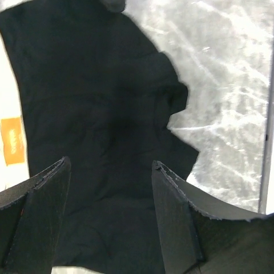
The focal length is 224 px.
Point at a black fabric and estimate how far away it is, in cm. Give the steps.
Location: (92, 86)
Edges: (28, 154), (169, 119)
Apparent span = √((169 − 28)² + (154 − 119)²) = 145 px
True span ≈ 16.9 cm
Depth = focal length × true span / apparent span = 224 × 16.9 / 145 = 26.1 cm
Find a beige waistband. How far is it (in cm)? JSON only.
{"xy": [0, 102], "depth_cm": 27.1}
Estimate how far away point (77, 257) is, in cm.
25.6
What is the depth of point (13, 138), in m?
0.269
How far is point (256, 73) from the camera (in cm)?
25.0
